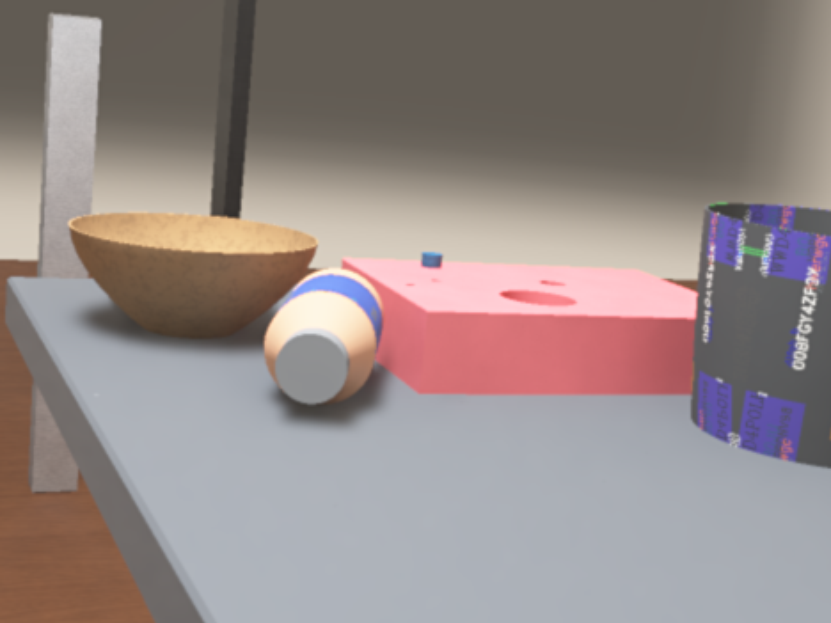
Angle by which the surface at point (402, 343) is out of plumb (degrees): 0
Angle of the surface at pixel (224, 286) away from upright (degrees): 32
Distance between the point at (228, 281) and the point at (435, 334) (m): 0.110
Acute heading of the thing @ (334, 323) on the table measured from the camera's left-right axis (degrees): 88
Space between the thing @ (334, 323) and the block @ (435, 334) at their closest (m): 0.005
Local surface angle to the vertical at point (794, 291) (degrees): 3
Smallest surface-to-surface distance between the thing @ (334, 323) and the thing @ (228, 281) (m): 0.018
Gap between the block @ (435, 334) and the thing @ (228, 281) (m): 0.021
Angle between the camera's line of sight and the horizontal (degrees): 11
